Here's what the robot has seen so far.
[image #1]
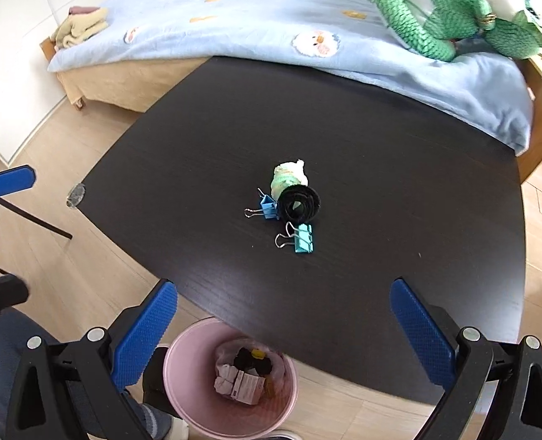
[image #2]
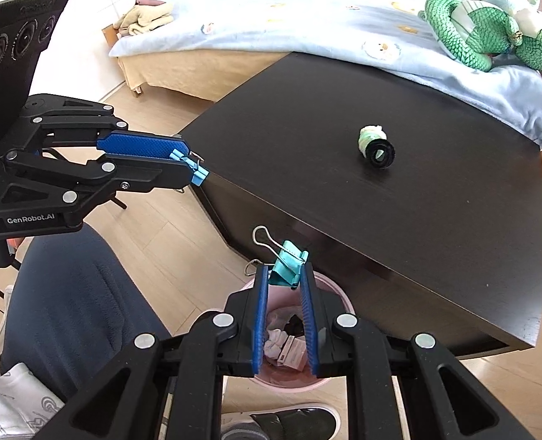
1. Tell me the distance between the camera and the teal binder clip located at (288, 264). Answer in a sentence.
The range from the camera to the teal binder clip located at (288, 264) is 5.1 inches.
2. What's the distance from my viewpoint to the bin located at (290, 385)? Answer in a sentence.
The bin located at (290, 385) is at a depth of 13.9 inches.
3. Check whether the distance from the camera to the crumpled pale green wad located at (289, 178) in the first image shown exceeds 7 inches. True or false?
True
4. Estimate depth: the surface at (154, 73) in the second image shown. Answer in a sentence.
From the lens, the surface at (154, 73) in the second image shown is about 38.5 inches away.
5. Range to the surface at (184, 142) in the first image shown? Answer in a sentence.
Relative to the camera, the surface at (184, 142) in the first image shown sits at a depth of 12.3 inches.
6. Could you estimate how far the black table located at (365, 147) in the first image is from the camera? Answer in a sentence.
The range from the camera to the black table located at (365, 147) in the first image is 11.1 inches.
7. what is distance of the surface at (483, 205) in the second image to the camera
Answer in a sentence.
The surface at (483, 205) in the second image appears at a camera distance of 9.4 inches.
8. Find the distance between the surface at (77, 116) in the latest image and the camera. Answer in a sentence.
From the lens, the surface at (77, 116) in the latest image is about 4.7 inches away.
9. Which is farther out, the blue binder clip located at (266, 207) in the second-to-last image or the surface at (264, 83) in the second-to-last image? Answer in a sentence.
Of the blue binder clip located at (266, 207) in the second-to-last image and the surface at (264, 83) in the second-to-last image, the one farther from the camera is the surface at (264, 83) in the second-to-last image.
